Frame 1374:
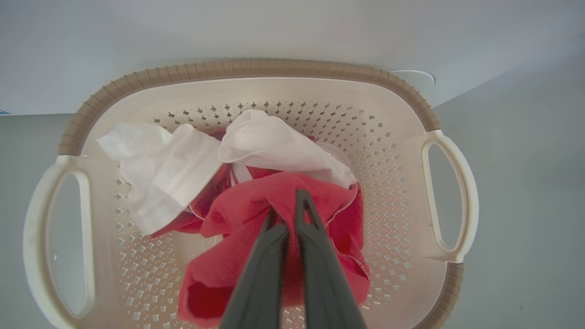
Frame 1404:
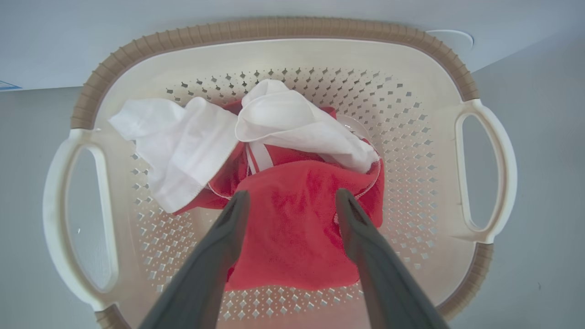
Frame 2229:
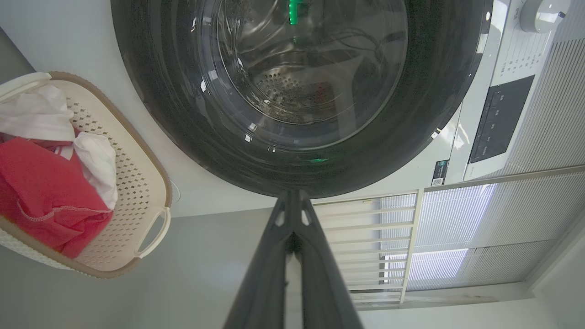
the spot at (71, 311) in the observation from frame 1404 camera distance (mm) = 270
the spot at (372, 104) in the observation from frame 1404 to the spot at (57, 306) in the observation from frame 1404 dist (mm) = 456
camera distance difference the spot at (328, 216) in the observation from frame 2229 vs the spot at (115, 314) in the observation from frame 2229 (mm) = 1588
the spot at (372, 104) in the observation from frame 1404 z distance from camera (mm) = 217
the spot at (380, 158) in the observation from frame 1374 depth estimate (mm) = 213
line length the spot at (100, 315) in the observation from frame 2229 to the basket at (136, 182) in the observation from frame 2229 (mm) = 284
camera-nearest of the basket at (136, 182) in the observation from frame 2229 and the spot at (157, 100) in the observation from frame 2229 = spot at (157, 100) in the observation from frame 2229
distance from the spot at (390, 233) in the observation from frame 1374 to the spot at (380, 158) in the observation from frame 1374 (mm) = 71
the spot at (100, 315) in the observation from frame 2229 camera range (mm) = 439
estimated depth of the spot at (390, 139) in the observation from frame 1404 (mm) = 216
